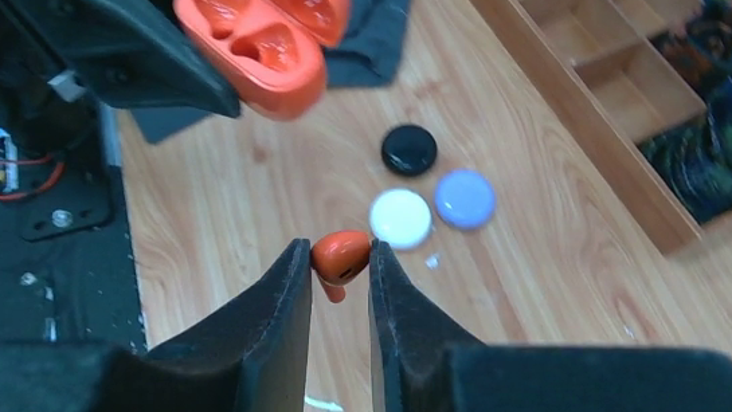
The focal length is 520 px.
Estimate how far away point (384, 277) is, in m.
0.11
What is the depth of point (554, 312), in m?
0.41
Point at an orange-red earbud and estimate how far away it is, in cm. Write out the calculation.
Pixel: (343, 252)
Opposite edges: (321, 283), (357, 231)
Apparent size = √((357 - 321)² + (283 - 231)²) = 63 px
Physical size ≈ 1.7 cm
Depth = focal length × physical size / apparent size = 520 × 1.7 / 63 = 14.0 cm
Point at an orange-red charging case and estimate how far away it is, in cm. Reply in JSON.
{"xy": [262, 20], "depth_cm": 14.0}
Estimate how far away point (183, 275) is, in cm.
40.6
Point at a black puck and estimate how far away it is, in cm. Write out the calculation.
Pixel: (408, 149)
Opposite edges: (382, 150), (437, 150)
Apparent size = 437 - 382 = 55 px
Physical size ≈ 4.7 cm
Depth = focal length × physical size / apparent size = 520 × 4.7 / 55 = 44.4 cm
